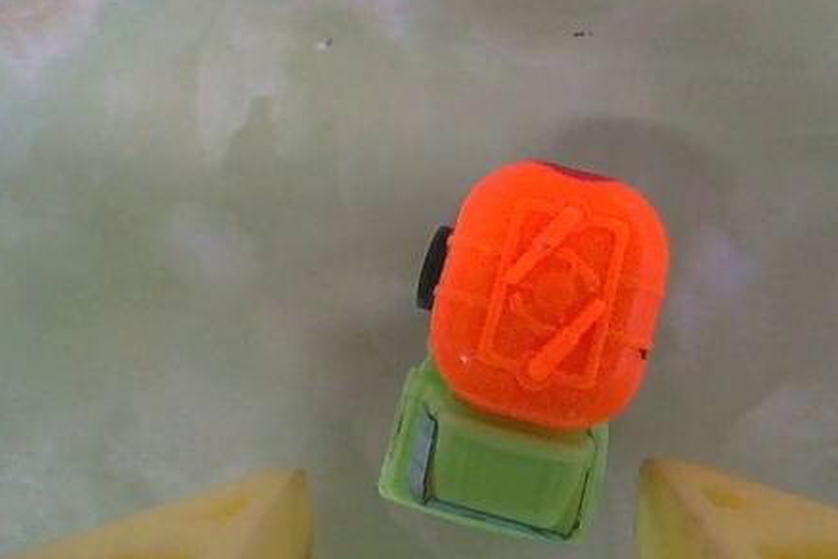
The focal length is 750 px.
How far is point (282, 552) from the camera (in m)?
0.081
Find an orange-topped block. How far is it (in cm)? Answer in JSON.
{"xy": [555, 268], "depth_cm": 8.1}
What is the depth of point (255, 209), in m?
0.124
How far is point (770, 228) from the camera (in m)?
0.115
